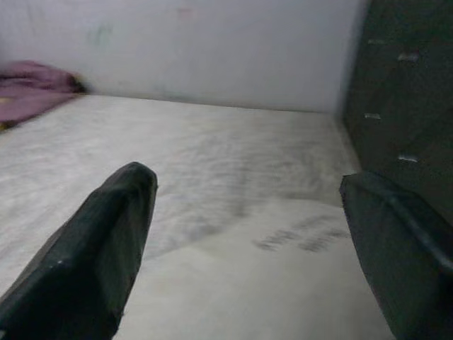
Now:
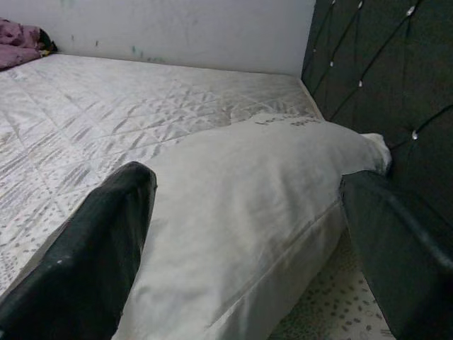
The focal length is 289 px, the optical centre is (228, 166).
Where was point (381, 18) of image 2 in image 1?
[430, 87]
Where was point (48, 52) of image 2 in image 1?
[76, 94]
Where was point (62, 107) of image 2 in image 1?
[71, 168]
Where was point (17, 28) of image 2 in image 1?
[49, 73]
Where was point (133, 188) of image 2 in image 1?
on the gripper
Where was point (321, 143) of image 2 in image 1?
[335, 294]
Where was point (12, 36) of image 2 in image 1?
[45, 81]
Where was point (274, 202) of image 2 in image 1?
out of view
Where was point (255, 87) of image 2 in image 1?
[282, 132]
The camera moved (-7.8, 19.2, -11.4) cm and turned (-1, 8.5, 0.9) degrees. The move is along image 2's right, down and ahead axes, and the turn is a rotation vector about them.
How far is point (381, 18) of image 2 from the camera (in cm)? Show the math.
In image 1: (430, 87)
Lens distortion: small
With the camera's turn undone = (430, 87) rotated by (1, -8.5, -0.9) degrees = (371, 86)
Disparity in y = 86 − 18 = 68 px
Pixels from centre = 86 − 166 = -80 px
Depth = (focal length × move down − pixels from centre × move ahead) ÷ disparity = (289 × 19.2 − (-80) × (-11.4)) ÷ 68 = (5548.8 − 912) ÷ 68 = 4636.8 ÷ 68 = 68.2 cm
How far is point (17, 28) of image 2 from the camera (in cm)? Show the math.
In image 1: (49, 73)
Lens distortion: small
With the camera's turn undone = (49, 73) rotated by (1, -8.5, -0.9) degrees = (-20, 60)
Disparity in x = -20 − 17 = -37 px
Pixels from centre = -20 − 228 = -248 px
Depth = (focal length × move right − pixels from centre × move ahead) ÷ disparity = (289 × (-7.8) − (-248) × (-11.4)) ÷ (-37) = (-2254.2 − 2827.2) ÷ (-37) = -5081.4 ÷ (-37) = 137.3 cm
